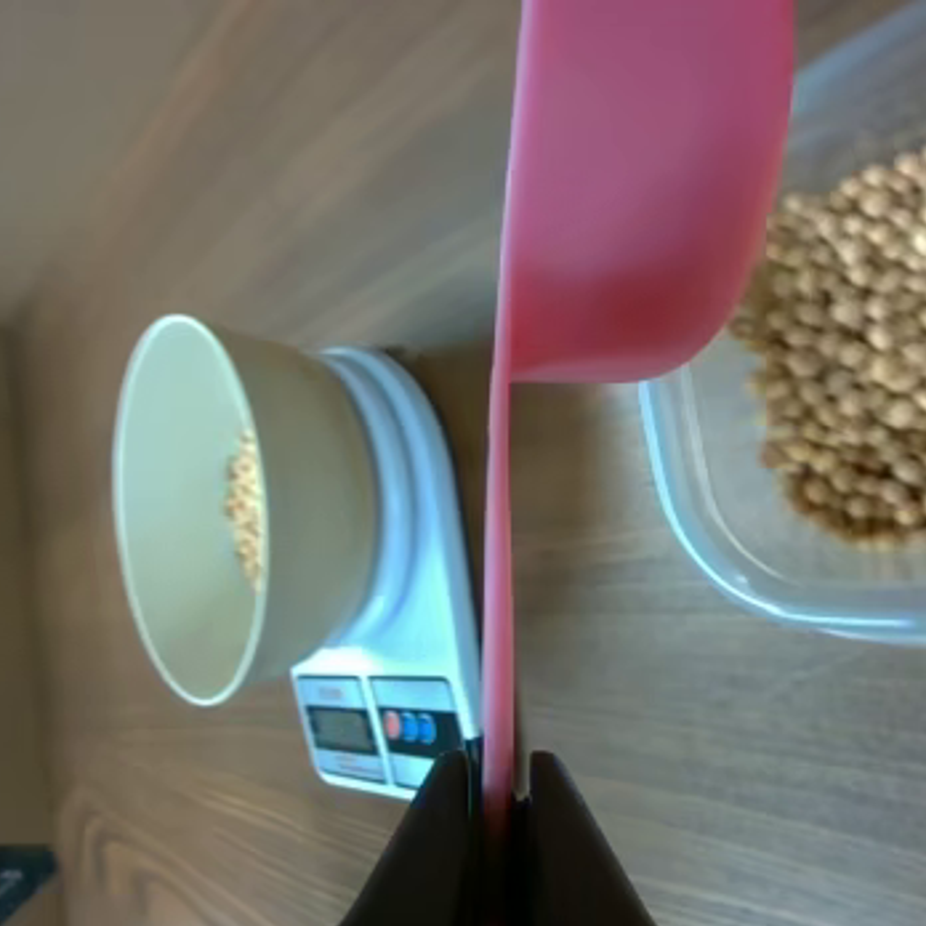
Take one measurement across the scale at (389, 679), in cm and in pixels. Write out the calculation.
True size ≈ 21.3 cm
Edge pixels: (385, 355), (385, 794)
Apparent size = 794 - 355 = 439 px
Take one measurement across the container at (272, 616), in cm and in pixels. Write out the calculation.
True size ≈ 13.4 cm
Edge pixels: (244, 336), (244, 682)
Apparent size = 682 - 336 = 346 px
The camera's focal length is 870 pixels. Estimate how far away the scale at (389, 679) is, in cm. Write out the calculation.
Distance from the camera = focal length · true size / apparent size = 870 · 21.3 / 439 = 42.2 cm
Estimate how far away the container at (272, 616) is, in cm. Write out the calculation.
Distance from the camera = focal length · true size / apparent size = 870 · 13.4 / 346 = 33.7 cm
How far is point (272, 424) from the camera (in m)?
0.32
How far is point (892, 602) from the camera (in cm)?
17.9
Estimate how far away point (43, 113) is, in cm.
64.0
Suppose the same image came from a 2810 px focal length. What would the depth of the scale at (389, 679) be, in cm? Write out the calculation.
Distance from the camera = focal length · true size / apparent size = 2810 · 21.3 / 439 = 136.3 cm
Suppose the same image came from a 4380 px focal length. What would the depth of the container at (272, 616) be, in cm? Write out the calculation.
Distance from the camera = focal length · true size / apparent size = 4380 · 13.4 / 346 = 169.6 cm
